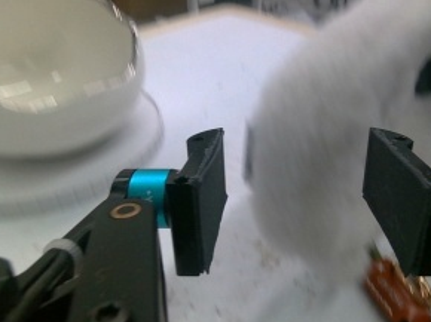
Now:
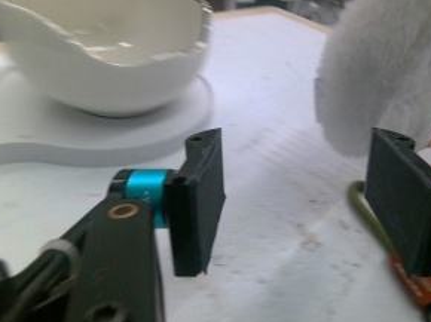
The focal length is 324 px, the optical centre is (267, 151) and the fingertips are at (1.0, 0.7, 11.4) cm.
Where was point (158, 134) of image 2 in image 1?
[105, 166]
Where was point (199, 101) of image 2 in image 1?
[147, 122]
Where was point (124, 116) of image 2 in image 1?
[65, 156]
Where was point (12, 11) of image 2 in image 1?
out of view
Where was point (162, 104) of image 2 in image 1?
[107, 134]
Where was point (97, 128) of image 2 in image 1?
[37, 173]
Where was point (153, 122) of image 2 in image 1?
[99, 154]
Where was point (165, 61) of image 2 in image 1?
[95, 96]
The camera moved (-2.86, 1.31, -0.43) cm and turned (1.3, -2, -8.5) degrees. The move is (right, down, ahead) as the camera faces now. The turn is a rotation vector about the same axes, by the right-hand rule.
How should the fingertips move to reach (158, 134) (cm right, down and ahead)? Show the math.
In image 1: (105, 166)
Lens distortion: small
Without the rotation = (105, 166) rotated by (-1.3, 2, 8.5) degrees = (118, 150)
Disparity in x = 118 - 158 = -40 px
Pixels from centre = 118 - 267 = -149 px
Depth = (focal length × move right - pixels from centre × move ahead) / disparity = (324 × (-2.86) - (-149) × (-0.43)) / (-40) = (-926.64 - 64.07) / (-40) = -990.71 / (-40) = 24.8 cm
Right of the camera = (x - centre x) × depth / focal length = (158 - 267) × 24.8 / 324 = -8.3 cm
Down from the camera = (y - centre y) × depth / focal length = (134 - 151) × 24.8 / 324 = -1.3 cm
Offset = (right, down, depth) - fingertips = (-8.3, -1.3, 24.8) - (1.0, 0.7, 11.4) = (-9.3, -2.0, 13.4) cm
Would closing now pinch that exact spot? no
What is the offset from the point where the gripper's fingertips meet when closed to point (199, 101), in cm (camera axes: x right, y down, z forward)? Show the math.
In image 1: (147, 122)
Lens distortion: small
Without the rotation = (147, 122) rotated by (-1.3, 2, 8.5) degrees = (165, 113)
Disparity in x = 165 - 199 = -34 px
Pixels from centre = 165 - 267 = -102 px
Depth = (focal length × move right - pixels from centre × move ahead) / disparity = (324 × (-2.86) - (-102) × (-0.43)) / (-34) = (-926.64 - 43.86) / (-34) = -970.5 / (-34) = 28.5 cm
Right of the camera = (x - centre x) × depth / focal length = (199 - 267) × 28.5 / 324 = -6.0 cm
Down from the camera = (y - centre y) × depth / focal length = (101 - 151) × 28.5 / 324 = -4.4 cm
Offset = (right, down, depth) - fingertips = (-6.0, -4.4, 28.5) - (1.0, 0.7, 11.4) = (-7.0, -5.1, 17.1) cm
Would closing now pinch that exact spot? no
